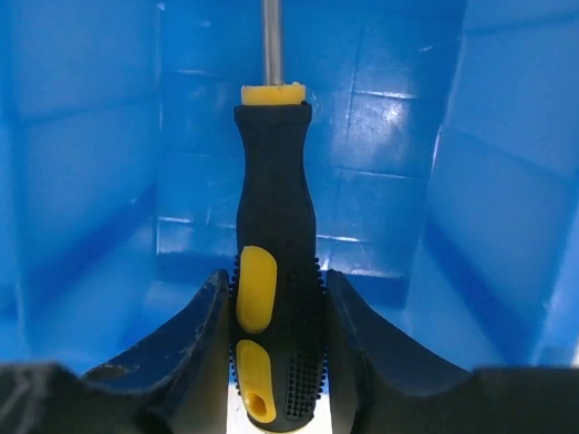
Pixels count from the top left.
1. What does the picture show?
A gripper is holding a black and yellow screwdriver over a blue bin.
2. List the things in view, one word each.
Screwdriver, bin, gripper
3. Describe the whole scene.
A black gripper holds a screwdriver by its black and yellow handle, with the metal shaft pointing toward the top of the photo. Behind it is a blue plastic bin with shiny reflections on its surface. Nothing else is visible in the bin.
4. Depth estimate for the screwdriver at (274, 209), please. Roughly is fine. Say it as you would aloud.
One hundred twenty-six millimetres
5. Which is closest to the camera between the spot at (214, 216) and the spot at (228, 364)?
The spot at (228, 364)
